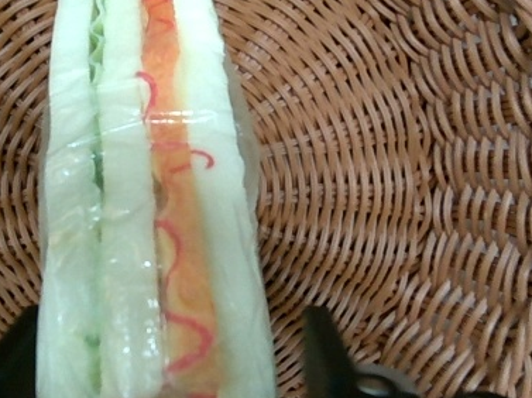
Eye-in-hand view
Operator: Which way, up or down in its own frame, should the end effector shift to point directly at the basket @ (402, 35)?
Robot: up
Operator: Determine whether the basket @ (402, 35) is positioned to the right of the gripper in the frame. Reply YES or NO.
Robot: YES
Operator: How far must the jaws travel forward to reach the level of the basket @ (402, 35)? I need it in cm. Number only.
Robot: 5.8
